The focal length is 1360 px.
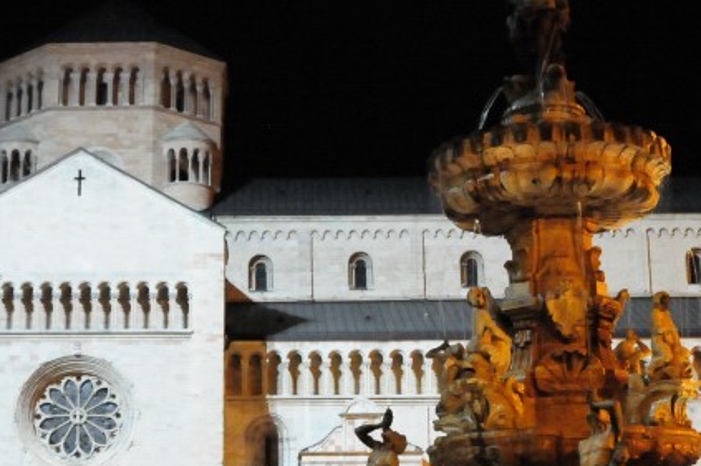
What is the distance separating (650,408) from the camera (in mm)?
13657

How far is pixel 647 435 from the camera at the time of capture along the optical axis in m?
13.5

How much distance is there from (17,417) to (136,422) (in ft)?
11.7

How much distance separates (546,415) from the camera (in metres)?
14.4

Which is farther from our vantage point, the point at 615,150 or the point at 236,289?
the point at 236,289

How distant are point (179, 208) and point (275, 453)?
842 centimetres

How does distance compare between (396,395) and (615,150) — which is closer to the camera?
(615,150)

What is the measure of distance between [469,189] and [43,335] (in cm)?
2833

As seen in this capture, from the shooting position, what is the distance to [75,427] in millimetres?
40933

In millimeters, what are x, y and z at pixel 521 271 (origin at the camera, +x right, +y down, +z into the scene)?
(1932, 432, 15301)

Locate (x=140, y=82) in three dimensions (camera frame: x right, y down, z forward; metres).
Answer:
(-8.01, -5.74, 51.79)

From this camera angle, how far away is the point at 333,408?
43.2 meters

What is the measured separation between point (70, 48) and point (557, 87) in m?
38.8

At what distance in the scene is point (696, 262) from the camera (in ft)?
166

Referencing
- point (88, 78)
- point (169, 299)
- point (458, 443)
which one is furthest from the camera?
point (88, 78)

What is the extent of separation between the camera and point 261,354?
4363cm

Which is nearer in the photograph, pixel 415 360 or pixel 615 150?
pixel 615 150

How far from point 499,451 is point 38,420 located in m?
29.4

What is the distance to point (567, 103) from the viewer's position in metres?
15.5

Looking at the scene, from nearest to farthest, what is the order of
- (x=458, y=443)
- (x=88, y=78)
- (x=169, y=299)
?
(x=458, y=443), (x=169, y=299), (x=88, y=78)

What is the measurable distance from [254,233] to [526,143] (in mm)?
35624

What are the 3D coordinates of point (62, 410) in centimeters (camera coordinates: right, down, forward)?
(-874, 538, 4116)

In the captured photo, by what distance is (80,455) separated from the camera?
4064cm
